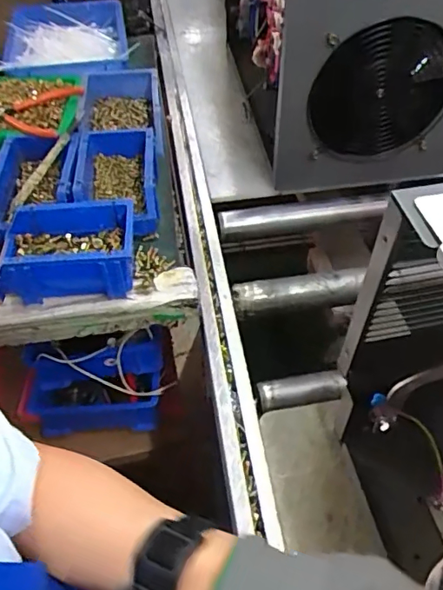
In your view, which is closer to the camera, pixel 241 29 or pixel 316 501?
pixel 316 501

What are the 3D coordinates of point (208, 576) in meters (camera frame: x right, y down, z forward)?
(-0.008, 0.168, 0.308)

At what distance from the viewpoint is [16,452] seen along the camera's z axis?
352 millimetres

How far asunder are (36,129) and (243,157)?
0.33 meters

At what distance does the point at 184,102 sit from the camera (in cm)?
94.4

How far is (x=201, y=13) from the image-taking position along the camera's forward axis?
126.9 centimetres

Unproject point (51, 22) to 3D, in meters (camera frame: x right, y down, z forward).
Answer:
(-0.333, -0.535, 0.968)

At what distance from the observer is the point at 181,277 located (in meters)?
0.62

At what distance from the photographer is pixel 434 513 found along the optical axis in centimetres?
45.7

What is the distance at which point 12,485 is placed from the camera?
1.118ft

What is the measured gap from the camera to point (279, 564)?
306 mm

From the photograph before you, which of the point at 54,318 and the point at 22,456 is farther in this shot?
the point at 54,318

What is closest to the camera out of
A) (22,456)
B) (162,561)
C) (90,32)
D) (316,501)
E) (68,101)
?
(162,561)

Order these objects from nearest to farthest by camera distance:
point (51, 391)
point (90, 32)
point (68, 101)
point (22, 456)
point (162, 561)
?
point (162, 561) → point (22, 456) → point (68, 101) → point (51, 391) → point (90, 32)

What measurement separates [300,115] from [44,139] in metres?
0.36

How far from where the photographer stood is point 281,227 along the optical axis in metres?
0.78

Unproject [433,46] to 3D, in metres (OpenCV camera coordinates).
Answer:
(0.271, -0.317, 0.614)

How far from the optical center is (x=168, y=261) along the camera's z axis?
637 mm

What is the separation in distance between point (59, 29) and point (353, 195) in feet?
2.13

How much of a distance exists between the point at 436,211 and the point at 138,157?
54.0 cm

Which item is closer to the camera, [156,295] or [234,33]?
[156,295]

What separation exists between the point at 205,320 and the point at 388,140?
0.39 metres

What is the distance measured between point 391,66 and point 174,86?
0.53 meters
